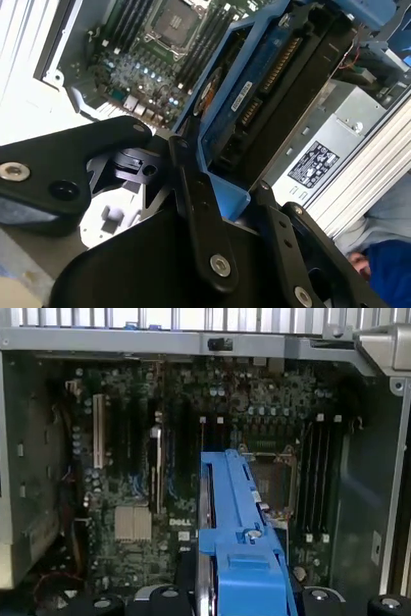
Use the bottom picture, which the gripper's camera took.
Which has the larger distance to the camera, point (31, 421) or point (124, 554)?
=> point (124, 554)
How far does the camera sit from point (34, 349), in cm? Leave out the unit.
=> 31.0
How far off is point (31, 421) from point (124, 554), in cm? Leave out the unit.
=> 21.8
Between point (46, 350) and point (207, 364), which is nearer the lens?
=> point (46, 350)
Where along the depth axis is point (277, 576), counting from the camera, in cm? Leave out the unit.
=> 11.0
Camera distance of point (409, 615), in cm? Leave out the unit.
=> 10.7
